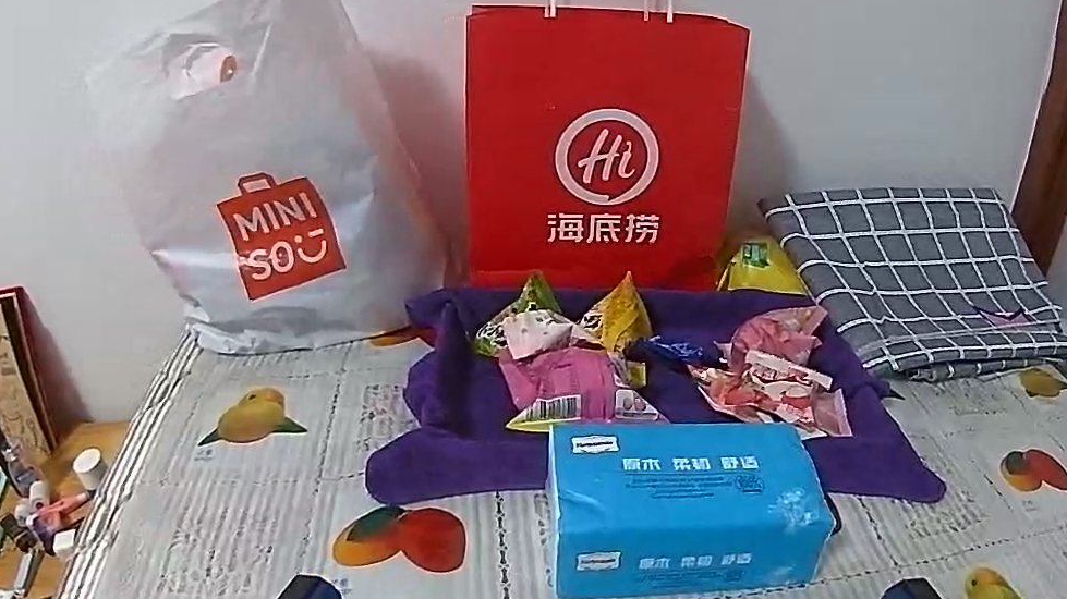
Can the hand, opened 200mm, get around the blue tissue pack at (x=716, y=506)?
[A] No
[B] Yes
[B]

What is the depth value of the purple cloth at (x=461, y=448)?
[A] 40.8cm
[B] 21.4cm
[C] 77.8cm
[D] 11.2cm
[A]

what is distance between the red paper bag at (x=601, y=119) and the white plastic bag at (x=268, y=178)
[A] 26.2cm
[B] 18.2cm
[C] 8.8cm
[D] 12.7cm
[A]

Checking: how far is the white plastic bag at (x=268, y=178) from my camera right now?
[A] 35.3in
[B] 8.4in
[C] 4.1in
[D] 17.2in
[D]

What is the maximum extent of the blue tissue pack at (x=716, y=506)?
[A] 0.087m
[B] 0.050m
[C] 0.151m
[C]

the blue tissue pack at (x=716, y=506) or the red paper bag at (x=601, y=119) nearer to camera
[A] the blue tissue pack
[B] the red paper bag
[A]

